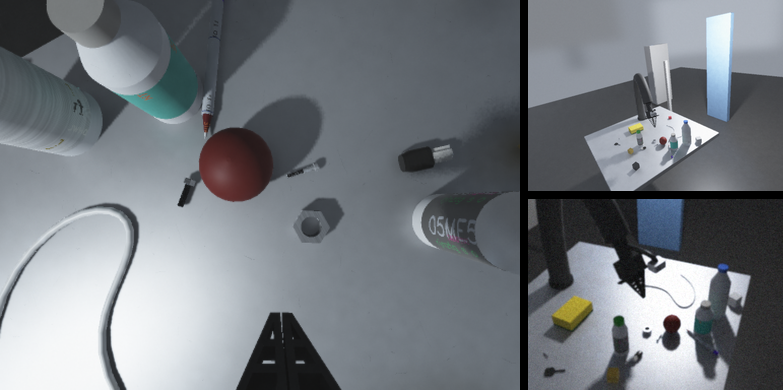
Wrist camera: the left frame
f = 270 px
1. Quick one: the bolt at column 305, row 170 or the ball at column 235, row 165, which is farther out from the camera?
bolt
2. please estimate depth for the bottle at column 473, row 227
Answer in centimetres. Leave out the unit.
14.6
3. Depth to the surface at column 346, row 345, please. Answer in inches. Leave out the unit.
8.8
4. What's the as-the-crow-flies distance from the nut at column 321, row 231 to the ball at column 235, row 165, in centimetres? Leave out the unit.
8.9
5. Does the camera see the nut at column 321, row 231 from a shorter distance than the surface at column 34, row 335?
yep
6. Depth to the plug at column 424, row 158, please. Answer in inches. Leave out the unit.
8.1
